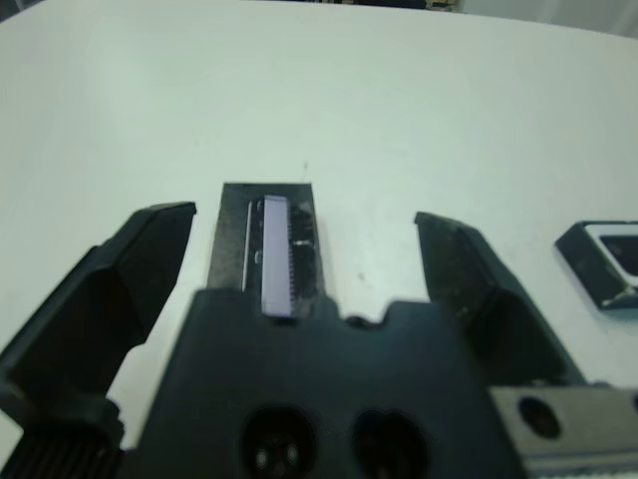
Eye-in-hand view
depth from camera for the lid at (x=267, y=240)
144 millimeters or so.
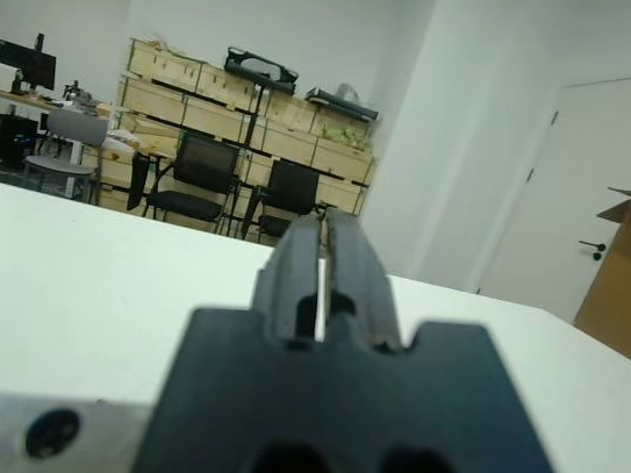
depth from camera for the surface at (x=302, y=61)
3088 millimeters or so.
